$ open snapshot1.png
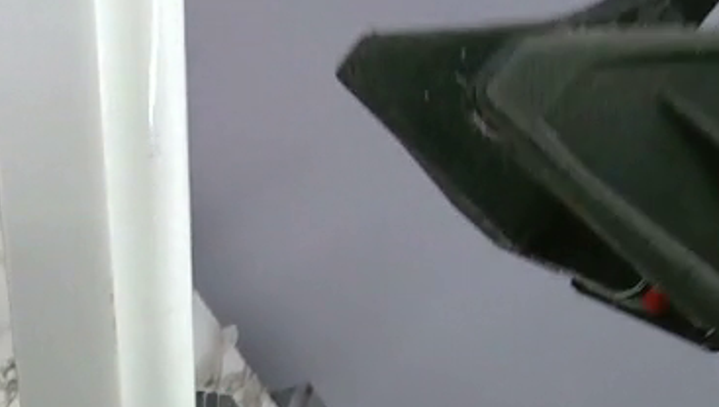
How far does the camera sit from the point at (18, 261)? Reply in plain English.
Looks like 2.9 inches.
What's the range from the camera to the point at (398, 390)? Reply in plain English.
It's 28.2 inches away.
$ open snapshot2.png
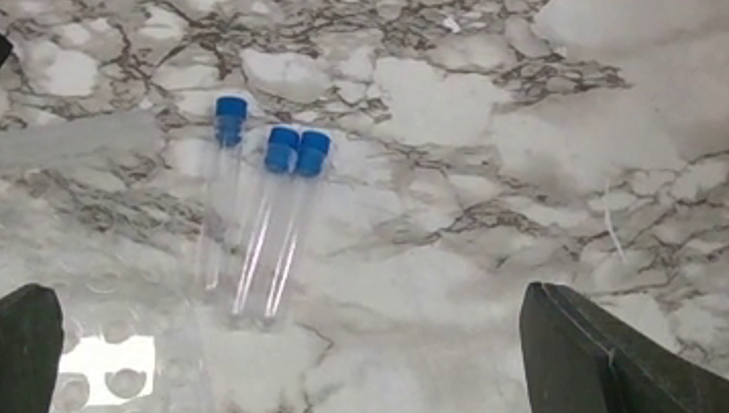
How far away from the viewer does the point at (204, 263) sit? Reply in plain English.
About 13.8 inches.
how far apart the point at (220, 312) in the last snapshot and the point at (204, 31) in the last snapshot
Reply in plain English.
I get 4.8 inches.
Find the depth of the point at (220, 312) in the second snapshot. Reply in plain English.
That's 13.7 inches.
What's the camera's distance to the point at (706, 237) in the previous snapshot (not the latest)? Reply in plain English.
The camera is 7.0 inches from the point at (706, 237) in the previous snapshot (not the latest).
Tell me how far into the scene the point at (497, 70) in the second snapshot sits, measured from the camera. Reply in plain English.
16.1 inches.
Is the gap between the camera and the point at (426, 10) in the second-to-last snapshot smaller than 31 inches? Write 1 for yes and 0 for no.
1
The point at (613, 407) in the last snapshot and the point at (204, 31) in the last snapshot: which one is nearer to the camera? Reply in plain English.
The nearer one is the point at (613, 407) in the last snapshot.
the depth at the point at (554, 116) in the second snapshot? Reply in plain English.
16.1 inches or so.
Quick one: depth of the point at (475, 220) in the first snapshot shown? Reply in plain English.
The depth is 9.4 inches.
